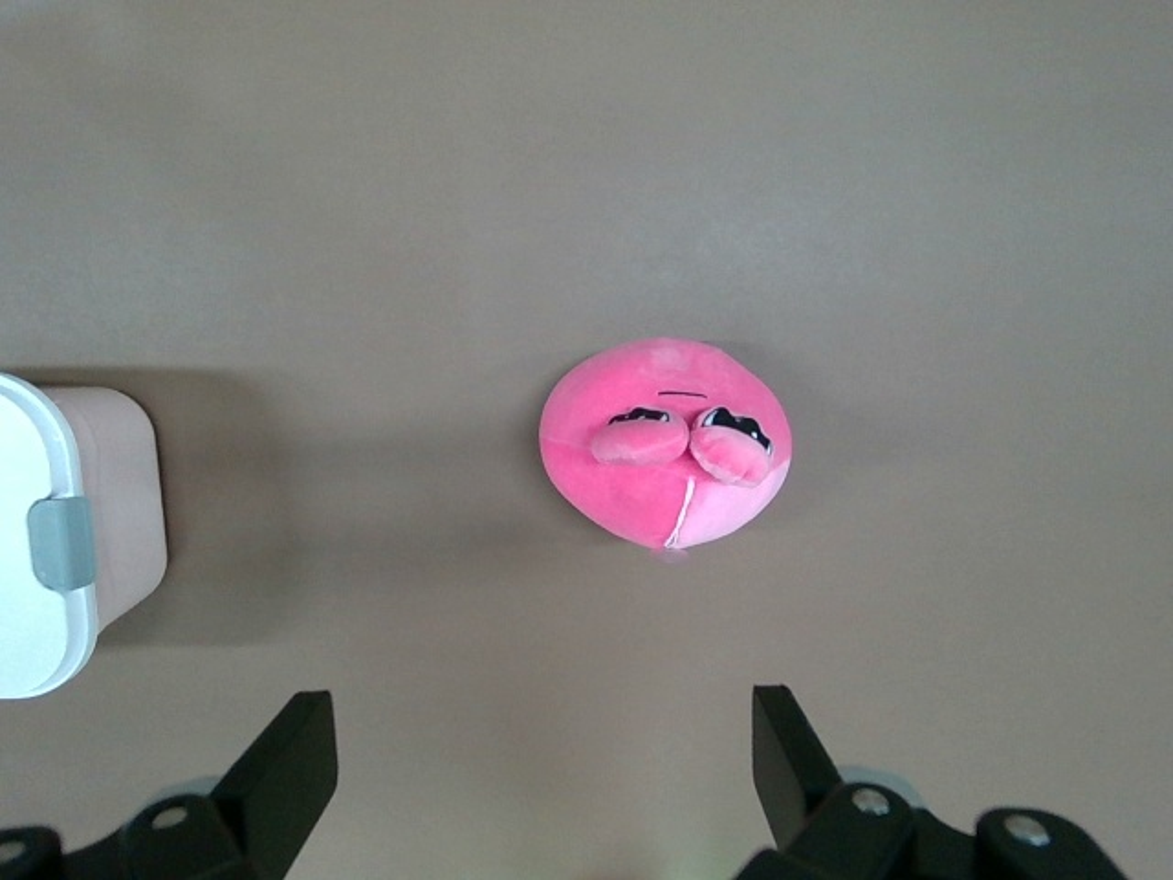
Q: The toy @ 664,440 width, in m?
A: approx. 0.169 m
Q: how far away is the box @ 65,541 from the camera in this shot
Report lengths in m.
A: approx. 0.415 m
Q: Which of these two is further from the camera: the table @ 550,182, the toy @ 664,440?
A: the table
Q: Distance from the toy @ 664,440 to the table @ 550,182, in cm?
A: approx. 27.1 cm
